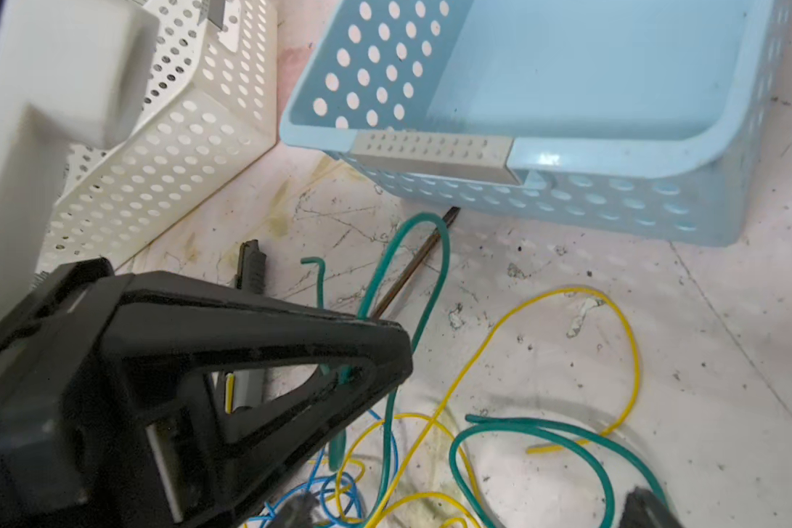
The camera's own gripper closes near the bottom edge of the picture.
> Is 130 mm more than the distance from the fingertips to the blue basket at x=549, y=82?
No
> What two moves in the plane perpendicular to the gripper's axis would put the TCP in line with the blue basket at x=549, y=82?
Right by 46 mm; up by 40 mm
